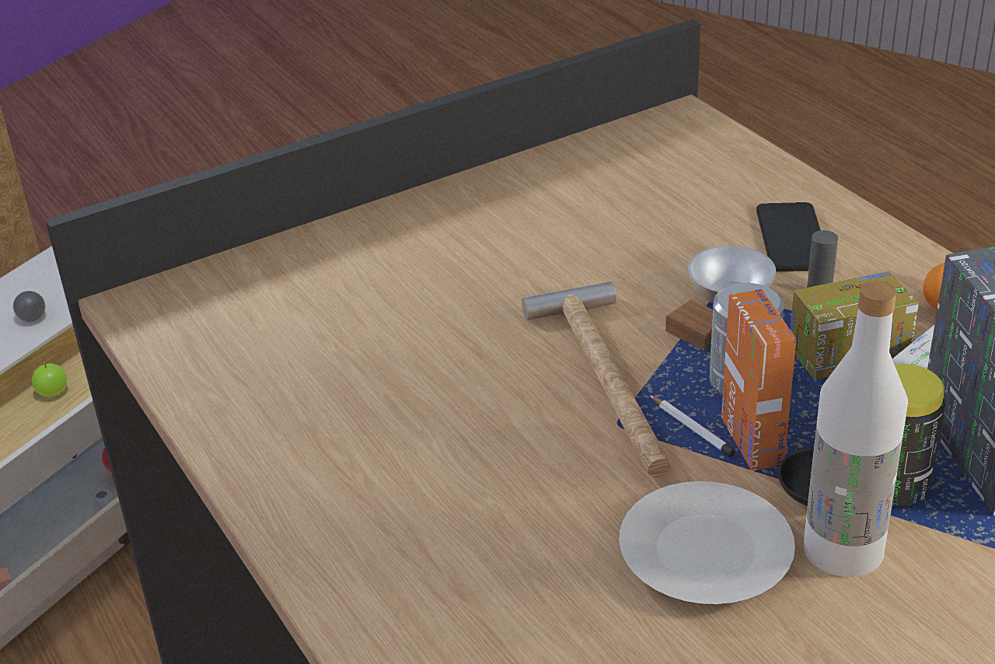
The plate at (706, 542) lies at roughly 141 centimetres from the camera.
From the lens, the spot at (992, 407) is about 140 centimetres away.
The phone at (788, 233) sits 184 centimetres from the camera.
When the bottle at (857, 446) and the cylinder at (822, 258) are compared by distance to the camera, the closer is the bottle.
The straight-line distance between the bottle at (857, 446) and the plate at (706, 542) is 20 centimetres.
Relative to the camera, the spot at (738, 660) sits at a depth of 130 centimetres.
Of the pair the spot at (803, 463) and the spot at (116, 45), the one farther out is the spot at (116, 45).
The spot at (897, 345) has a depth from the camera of 162 centimetres.
